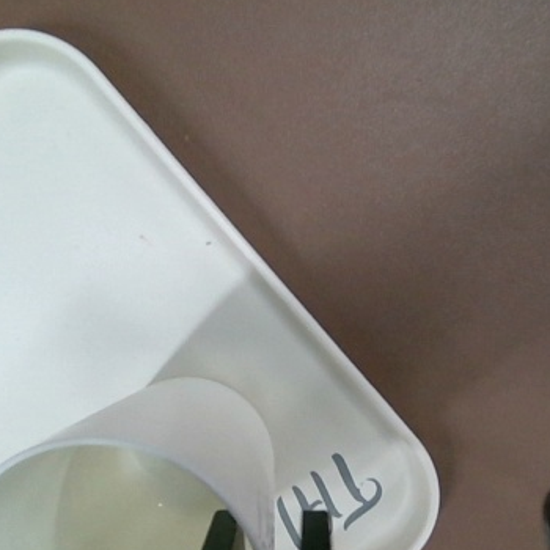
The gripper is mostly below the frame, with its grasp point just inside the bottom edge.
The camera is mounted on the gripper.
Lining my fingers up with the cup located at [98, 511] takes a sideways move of six centimetres to the left.
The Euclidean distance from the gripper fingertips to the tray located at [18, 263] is thirteen centimetres.
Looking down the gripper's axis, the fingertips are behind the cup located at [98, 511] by four centimetres.
